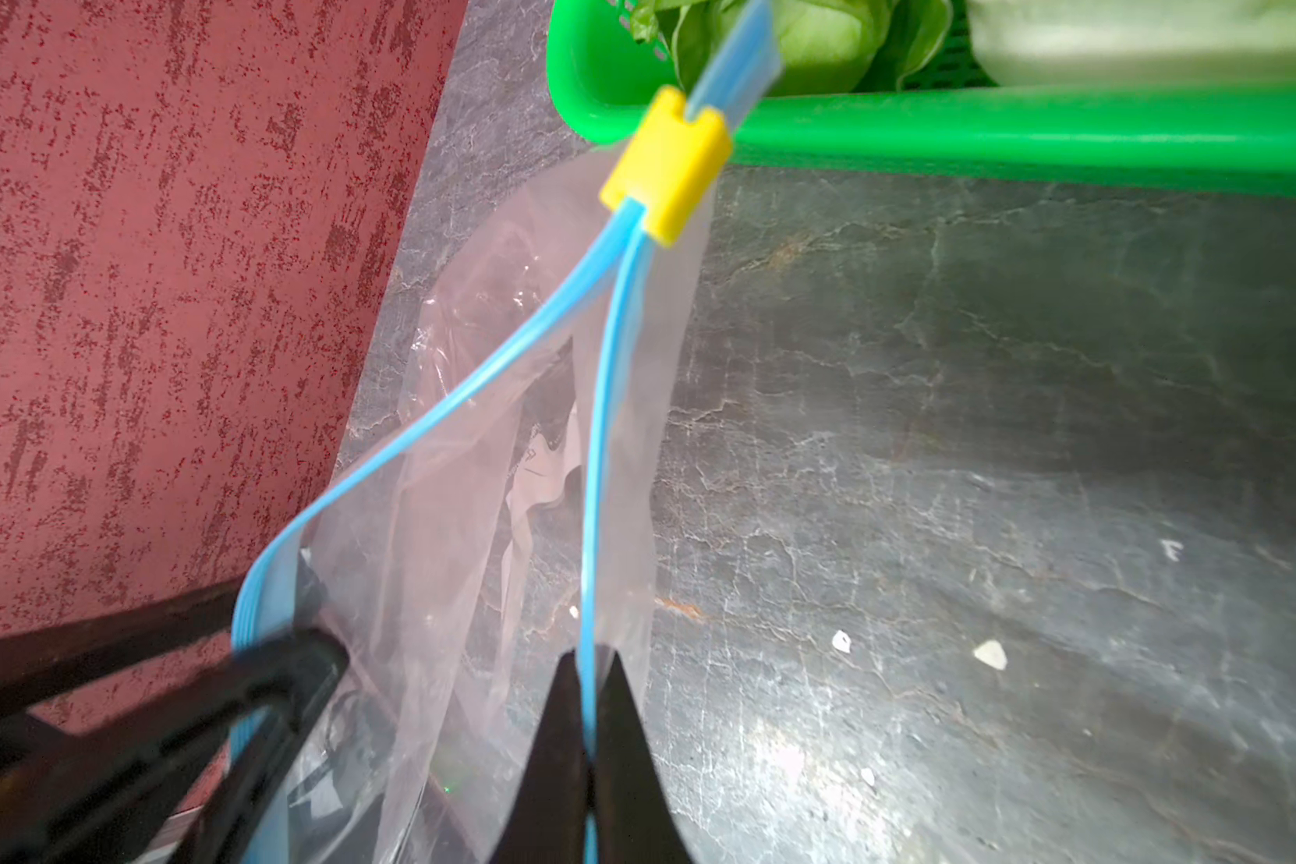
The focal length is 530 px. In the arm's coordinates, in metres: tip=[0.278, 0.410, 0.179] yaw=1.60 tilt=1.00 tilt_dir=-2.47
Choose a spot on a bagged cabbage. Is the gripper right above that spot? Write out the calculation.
Bagged cabbage: at (1088, 4)
Spot straight below the gripper: (856, 611)
Gap right in the picture: about 0.097 m
Gap up in the picture: about 0.156 m
Picture right, in the arm's axes = (cos(yaw), sin(yaw)) = (cos(1.60), sin(1.60)) = (-0.029, 1.000)
Picture up, in the arm's axes = (-sin(yaw), cos(yaw)) = (-1.000, -0.029)
Move = gap right * picture right + gap up * picture up = 0.097 * (-0.029, 1.000) + 0.156 * (-1.000, -0.029) = (-0.159, 0.092) m
Goal = tip + move = (0.278, 0.410) + (-0.159, 0.092) = (0.119, 0.502) m
Length of the move = sqrt((-0.159)^2 + 0.092^2) = 0.184 m
Lined up (within 0.02 m)? 0.184 >= 0.02, so no
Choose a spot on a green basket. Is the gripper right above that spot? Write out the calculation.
Green basket: at (922, 134)
Spot straight below the gripper: (856, 611)
Gap right in the picture: about 0.059 m
Gap up in the picture: about 0.119 m
Picture right, in the arm's axes = (cos(yaw), sin(yaw)) = (cos(1.60), sin(1.60)) = (-0.029, 1.000)
Picture up, in the arm's axes = (-sin(yaw), cos(yaw)) = (-1.000, -0.029)
Move = gap right * picture right + gap up * picture up = 0.059 * (-0.029, 1.000) + 0.119 * (-1.000, -0.029) = (-0.121, 0.056) m
Goal = tip + move = (0.278, 0.410) + (-0.121, 0.056) = (0.157, 0.466) m
Length of the move = sqrt((-0.121)^2 + 0.056^2) = 0.133 m
Lined up (within 0.02 m)? 0.133 >= 0.02, so no
